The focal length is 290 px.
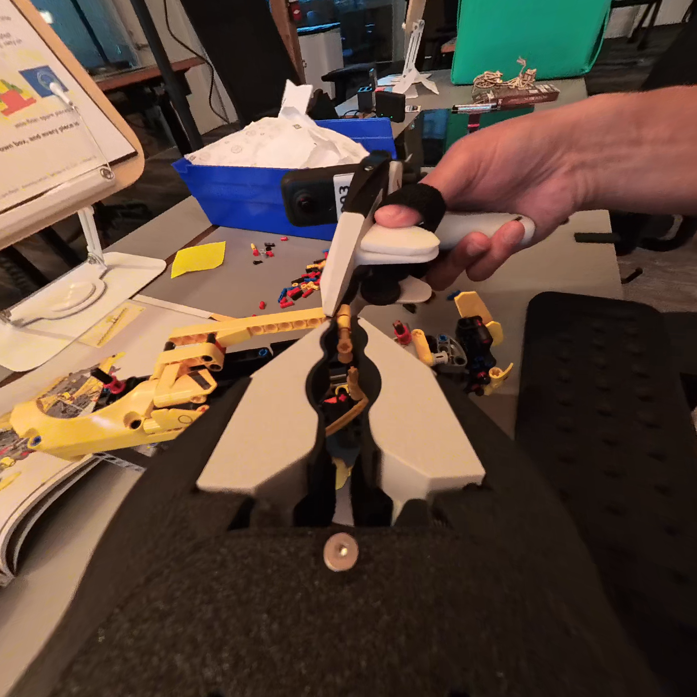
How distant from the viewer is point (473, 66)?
37.38 inches

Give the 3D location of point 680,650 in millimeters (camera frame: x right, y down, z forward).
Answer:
(147, 134, 129)

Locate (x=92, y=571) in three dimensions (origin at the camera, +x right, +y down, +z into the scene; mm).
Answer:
(-44, 39, 51)

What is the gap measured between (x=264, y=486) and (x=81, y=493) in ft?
0.897

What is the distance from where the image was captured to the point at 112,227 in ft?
7.045

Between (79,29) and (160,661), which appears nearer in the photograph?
(160,661)

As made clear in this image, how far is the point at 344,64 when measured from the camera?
15.115 ft

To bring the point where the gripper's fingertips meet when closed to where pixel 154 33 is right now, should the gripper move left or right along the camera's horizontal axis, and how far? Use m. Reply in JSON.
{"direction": "left", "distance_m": 0.336}

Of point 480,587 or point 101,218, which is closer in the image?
point 480,587

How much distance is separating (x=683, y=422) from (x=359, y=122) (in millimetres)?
545

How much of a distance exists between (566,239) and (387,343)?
1.267ft

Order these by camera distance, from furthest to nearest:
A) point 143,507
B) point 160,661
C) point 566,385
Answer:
point 566,385, point 143,507, point 160,661

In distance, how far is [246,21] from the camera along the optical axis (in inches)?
41.89

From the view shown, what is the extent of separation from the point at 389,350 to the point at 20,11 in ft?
1.718

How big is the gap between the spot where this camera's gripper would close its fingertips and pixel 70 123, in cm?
42.1

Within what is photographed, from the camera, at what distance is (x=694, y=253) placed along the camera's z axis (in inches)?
51.54

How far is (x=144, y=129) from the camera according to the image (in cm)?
340.8

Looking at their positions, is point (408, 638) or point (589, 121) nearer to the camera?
point (408, 638)

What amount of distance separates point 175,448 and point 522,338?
295 millimetres

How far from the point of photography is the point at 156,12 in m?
3.283

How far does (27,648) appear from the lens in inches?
6.91

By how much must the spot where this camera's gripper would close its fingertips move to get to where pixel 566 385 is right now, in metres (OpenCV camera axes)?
(0.164, 0.042, 0.067)

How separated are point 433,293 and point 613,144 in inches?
7.14

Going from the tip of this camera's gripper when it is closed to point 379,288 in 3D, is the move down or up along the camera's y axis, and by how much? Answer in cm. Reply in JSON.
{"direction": "up", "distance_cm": 2.4}

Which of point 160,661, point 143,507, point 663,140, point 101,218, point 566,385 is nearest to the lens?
point 160,661

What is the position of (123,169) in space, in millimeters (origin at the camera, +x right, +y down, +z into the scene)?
(-277, -221, 361)

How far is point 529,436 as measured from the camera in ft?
0.669
